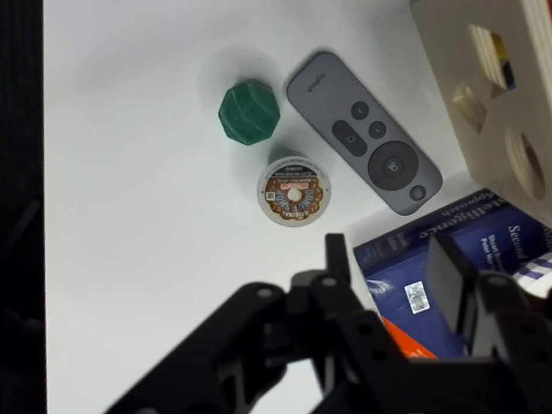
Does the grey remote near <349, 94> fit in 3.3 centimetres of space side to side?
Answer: no
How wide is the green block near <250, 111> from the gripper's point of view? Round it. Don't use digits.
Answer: four centimetres
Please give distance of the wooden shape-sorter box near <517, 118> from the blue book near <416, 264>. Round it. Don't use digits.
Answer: thirteen centimetres
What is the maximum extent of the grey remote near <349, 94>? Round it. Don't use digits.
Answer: fourteen centimetres
